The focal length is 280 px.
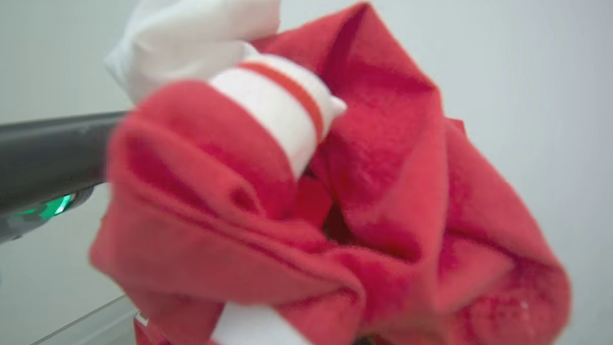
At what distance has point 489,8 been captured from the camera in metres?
0.45

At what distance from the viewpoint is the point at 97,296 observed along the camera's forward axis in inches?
24.03

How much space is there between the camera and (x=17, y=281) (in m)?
0.48

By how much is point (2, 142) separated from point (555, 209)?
2.121ft

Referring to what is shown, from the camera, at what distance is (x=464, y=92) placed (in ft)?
1.66

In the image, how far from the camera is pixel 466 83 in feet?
1.65

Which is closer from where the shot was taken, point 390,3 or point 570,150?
point 570,150

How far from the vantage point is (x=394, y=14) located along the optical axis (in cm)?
55.0

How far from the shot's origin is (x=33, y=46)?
1.603 ft

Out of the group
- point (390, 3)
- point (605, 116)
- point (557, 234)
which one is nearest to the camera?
point (605, 116)

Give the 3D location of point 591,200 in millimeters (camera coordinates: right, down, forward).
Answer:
(462, 44, 424)

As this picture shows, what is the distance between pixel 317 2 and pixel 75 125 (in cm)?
69.2

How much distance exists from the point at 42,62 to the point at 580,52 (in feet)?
2.97

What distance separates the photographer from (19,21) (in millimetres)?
462

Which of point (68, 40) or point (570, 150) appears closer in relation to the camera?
point (570, 150)

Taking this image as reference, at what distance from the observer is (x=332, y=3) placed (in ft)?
2.05

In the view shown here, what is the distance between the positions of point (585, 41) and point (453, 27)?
0.627ft

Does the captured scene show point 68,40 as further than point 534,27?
Yes

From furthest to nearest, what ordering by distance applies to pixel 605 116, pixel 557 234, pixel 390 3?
1. pixel 390 3
2. pixel 557 234
3. pixel 605 116

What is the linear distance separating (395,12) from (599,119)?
0.38m

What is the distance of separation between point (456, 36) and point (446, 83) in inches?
3.05

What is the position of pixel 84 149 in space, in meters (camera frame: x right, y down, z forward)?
(-0.060, -0.006, 0.073)

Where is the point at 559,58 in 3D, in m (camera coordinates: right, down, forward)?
(0.384, -0.173, 0.411)
